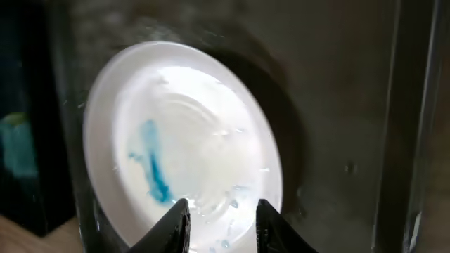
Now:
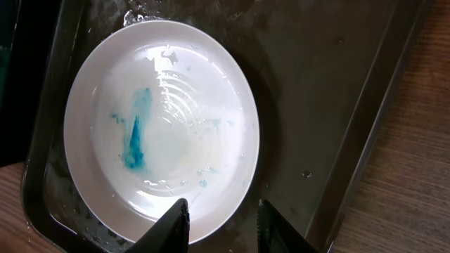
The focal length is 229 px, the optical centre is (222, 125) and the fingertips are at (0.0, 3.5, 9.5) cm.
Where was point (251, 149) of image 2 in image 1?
[272, 156]
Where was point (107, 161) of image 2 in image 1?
[139, 201]
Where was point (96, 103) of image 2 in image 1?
[113, 147]
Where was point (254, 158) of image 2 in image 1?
[277, 165]
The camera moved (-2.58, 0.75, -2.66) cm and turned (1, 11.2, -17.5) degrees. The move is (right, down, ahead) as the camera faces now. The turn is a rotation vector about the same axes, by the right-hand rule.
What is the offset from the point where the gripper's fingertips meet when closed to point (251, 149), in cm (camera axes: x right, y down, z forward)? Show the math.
Same point in image 1: (272, 156)
Lens distortion: small
With the camera's turn undone = (272, 156) rotated by (-1, -11.2, 17.5) degrees = (215, 166)
Disparity in x = 215 - 251 = -36 px
Pixels from centre = 215 - 222 = -7 px
Depth = (focal length × move right - pixels from centre × move ahead) / disparity = (229 × (-2.58) - (-7) × (-2.66)) / (-36) = (-590.82 - 18.62) / (-36) = -609.44 / (-36) = 16.9 cm
Right of the camera = (x - centre x) × depth / focal length = (251 - 222) × 16.9 / 229 = 2.1 cm
Down from the camera = (y - centre y) × depth / focal length = (149 - 125) × 16.9 / 229 = 1.8 cm
From the fingertips = (right, down, depth) - fingertips = (2.1, 1.8, 16.9) - (0.0, 3.5, 9.5) = (2.1, -1.7, 7.4) cm
Between the fingers? no
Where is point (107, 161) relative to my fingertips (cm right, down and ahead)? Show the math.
Same point in image 1: (139, 201)
Lens distortion: small
With the camera's turn undone = (139, 201) rotated by (-1, -11.2, 17.5) degrees = (61, 175)
Disparity in x = 61 - 107 = -46 px
Pixels from centre = 61 - 222 = -161 px
Depth = (focal length × move right - pixels from centre × move ahead) / disparity = (229 × (-2.58) - (-161) × (-2.66)) / (-46) = (-590.82 - 428.26) / (-46) = -1019.08 / (-46) = 22.2 cm
Right of the camera ≈ -11.3 cm
Down from the camera ≈ 3.6 cm
From the fingertips = (right, down, depth) - fingertips = (-11.3, 3.6, 22.2) - (0.0, 3.5, 9.5) = (-11.3, 0.1, 12.7) cm
Between the fingers? no
